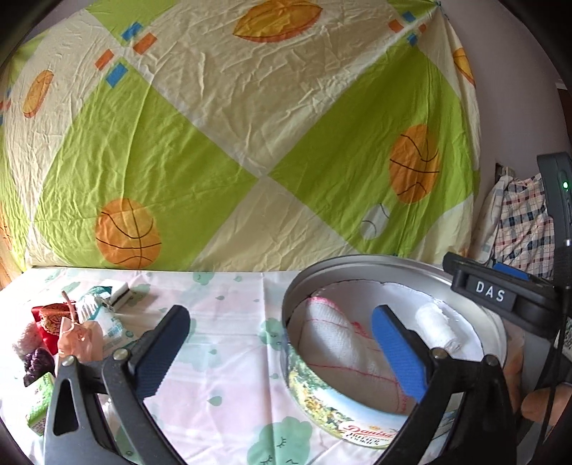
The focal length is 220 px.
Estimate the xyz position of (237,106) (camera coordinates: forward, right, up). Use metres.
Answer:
(0.269, -0.062, 0.202)

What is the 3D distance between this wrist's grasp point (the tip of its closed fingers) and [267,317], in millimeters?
162

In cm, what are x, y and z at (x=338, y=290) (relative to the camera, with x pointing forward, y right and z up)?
(31.3, 8.8, -6.9)

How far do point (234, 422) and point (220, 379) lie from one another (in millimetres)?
51

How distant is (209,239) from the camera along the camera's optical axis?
364 mm

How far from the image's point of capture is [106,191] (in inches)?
10.95

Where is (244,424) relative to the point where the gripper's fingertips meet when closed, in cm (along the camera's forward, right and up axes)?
(0.6, -2.9, -11.6)

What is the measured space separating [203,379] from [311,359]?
110 millimetres

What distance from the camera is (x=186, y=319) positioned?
0.330ft

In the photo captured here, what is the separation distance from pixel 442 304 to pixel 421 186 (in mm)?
236

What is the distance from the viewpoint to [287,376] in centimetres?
17.1

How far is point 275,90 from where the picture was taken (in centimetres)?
26.8

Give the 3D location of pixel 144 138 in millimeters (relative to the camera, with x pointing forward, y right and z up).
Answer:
(261, -208, 163)

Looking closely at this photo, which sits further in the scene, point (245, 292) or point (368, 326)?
point (245, 292)

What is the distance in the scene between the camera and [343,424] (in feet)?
0.369

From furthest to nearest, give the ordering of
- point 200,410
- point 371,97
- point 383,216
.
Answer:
1. point 383,216
2. point 371,97
3. point 200,410

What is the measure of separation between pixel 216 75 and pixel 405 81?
34.6cm

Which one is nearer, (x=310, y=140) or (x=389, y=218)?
(x=310, y=140)

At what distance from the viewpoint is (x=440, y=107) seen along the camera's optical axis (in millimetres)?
296

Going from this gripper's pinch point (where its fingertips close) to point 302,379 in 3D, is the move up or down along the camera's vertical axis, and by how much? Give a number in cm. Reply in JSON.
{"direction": "down", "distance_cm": 6.4}

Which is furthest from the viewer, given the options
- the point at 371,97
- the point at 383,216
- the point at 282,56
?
the point at 383,216

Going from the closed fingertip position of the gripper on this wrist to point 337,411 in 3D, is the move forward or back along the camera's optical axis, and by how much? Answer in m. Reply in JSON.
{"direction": "back", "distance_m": 0.018}

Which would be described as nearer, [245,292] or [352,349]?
[352,349]

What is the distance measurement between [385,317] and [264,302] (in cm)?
23.3

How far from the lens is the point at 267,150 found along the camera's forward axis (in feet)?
0.996

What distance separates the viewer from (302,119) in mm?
290

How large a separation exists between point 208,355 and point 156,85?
0.386 meters
